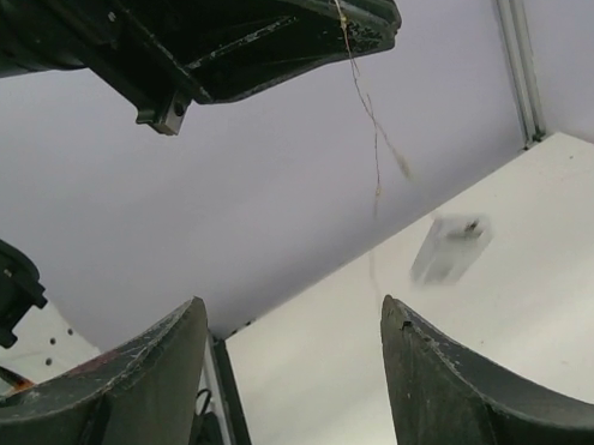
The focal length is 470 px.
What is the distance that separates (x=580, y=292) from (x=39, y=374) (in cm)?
61.5

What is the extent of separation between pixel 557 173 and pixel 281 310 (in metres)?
0.51

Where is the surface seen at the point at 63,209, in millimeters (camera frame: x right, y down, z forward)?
(-355, -19, 717)

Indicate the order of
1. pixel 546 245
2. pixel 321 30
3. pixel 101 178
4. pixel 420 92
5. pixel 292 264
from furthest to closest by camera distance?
1. pixel 292 264
2. pixel 420 92
3. pixel 101 178
4. pixel 546 245
5. pixel 321 30

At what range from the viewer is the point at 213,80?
0.642 ft

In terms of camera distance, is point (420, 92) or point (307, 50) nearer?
point (307, 50)

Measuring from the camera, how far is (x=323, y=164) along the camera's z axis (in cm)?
81.1

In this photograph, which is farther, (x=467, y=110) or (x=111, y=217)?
(x=467, y=110)

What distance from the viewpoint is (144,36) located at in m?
0.17

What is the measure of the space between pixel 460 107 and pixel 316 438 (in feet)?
1.99

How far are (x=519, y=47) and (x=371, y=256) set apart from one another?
435 mm

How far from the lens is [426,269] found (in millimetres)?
728

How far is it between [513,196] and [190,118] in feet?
1.74

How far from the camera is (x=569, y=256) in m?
0.62

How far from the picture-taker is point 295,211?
833 millimetres

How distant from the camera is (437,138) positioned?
0.85 meters

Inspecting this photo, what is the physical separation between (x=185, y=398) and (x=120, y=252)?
704 mm

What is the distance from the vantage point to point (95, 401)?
0.07m

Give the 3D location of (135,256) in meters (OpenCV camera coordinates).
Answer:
(-0.268, 0.056, 0.782)

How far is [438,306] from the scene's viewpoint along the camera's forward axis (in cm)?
66.1

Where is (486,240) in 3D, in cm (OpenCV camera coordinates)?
(29.2, 2.8, 71.8)

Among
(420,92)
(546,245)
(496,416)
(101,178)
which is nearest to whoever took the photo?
(496,416)

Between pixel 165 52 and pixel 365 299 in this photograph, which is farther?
pixel 365 299
